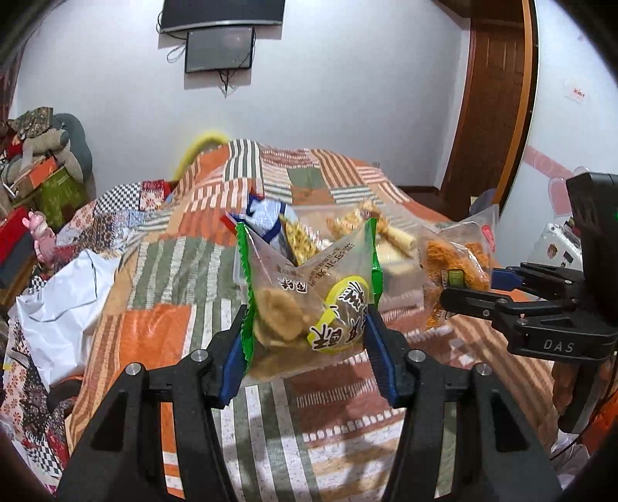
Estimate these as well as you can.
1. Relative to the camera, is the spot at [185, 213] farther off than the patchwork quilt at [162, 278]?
Yes.
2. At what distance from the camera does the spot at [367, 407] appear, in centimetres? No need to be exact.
17 centimetres.
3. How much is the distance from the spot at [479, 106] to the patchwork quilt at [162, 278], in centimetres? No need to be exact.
242 centimetres.
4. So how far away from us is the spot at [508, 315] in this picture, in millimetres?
98 millimetres.
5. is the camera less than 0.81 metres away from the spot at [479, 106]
No.
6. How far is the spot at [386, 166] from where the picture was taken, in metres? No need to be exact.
1.90 metres.
